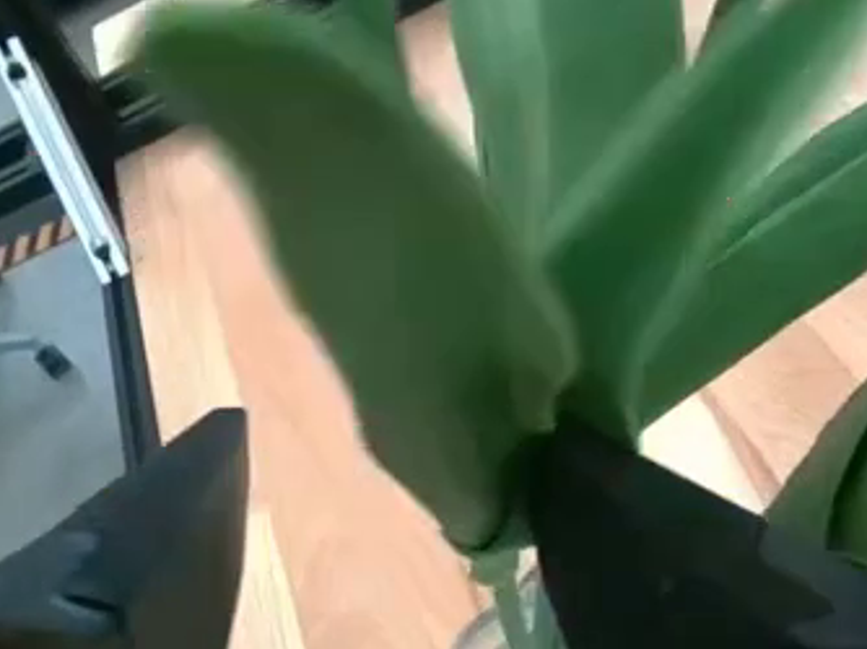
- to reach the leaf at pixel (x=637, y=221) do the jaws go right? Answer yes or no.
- Yes
